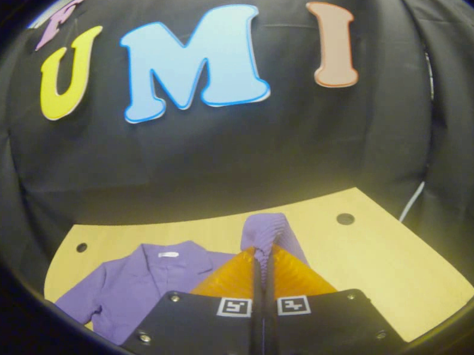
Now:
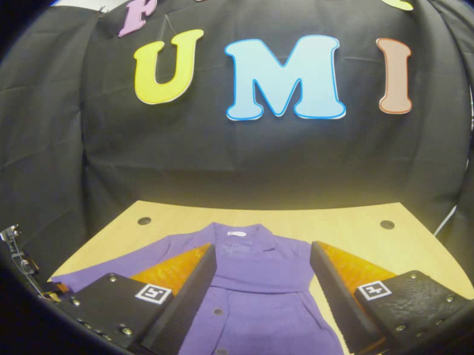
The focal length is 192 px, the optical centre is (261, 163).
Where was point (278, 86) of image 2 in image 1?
[180, 72]
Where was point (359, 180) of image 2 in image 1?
[301, 171]
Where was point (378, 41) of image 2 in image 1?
[309, 5]
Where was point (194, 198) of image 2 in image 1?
[122, 216]
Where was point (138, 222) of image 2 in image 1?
[77, 249]
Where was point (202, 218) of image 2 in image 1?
[134, 238]
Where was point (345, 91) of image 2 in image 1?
[267, 66]
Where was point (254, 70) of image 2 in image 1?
[152, 59]
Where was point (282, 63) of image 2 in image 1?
[184, 43]
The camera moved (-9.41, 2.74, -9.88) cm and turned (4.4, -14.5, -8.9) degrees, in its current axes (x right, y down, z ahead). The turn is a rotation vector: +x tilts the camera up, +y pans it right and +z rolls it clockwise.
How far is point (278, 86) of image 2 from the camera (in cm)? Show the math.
Same point in image 1: (180, 72)
Lens distortion: too large to triangulate
Depth ≈ 48.5 cm
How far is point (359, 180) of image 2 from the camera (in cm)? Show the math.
Same point in image 1: (301, 171)
Lens distortion: too large to triangulate
Depth ≈ 57.6 cm
